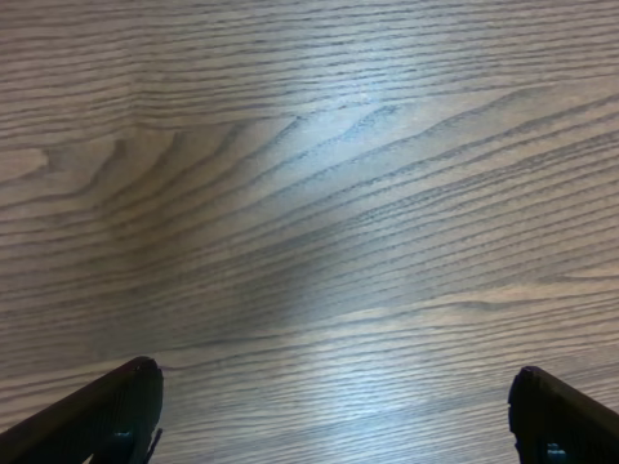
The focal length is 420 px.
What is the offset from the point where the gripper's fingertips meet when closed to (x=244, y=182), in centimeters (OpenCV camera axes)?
(-4.1, -6.1, 13.9)

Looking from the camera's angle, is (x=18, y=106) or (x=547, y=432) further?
(x=18, y=106)

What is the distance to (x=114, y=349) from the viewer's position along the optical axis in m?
0.247

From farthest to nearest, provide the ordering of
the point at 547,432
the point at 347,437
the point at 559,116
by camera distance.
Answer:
the point at 347,437 → the point at 559,116 → the point at 547,432

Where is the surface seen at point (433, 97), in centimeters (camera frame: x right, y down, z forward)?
(7.0, -7.6, 23.2)

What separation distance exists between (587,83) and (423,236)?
0.134m

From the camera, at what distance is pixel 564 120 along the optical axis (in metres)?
0.240

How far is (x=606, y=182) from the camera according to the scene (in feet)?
0.821

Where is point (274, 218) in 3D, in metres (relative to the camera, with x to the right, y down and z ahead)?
(-0.020, -0.008, 0.239)

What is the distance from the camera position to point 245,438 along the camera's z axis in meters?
0.266

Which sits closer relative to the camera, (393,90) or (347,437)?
(393,90)

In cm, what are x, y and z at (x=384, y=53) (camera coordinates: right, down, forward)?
(4.1, -9.7, 22.5)

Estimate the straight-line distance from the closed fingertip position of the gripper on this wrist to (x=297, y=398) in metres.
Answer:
0.183

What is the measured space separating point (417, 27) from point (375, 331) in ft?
0.583

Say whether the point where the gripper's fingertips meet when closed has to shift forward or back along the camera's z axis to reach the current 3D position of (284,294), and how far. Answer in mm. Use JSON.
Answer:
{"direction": "forward", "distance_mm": 154}

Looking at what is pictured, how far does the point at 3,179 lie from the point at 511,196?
0.921 feet

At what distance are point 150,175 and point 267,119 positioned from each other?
0.228 ft

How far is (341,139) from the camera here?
233 mm

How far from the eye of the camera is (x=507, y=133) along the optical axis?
23.9 cm

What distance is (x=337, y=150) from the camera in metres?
0.234

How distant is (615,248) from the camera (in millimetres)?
260

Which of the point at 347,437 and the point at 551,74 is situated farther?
the point at 347,437

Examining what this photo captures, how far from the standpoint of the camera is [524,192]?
247mm

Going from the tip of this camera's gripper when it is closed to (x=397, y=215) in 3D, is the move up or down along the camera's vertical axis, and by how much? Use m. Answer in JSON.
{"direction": "up", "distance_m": 0.043}

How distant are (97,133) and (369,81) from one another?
0.145 m

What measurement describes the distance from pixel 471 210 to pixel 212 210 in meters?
0.152

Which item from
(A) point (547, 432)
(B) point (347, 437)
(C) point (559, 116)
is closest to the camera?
(A) point (547, 432)
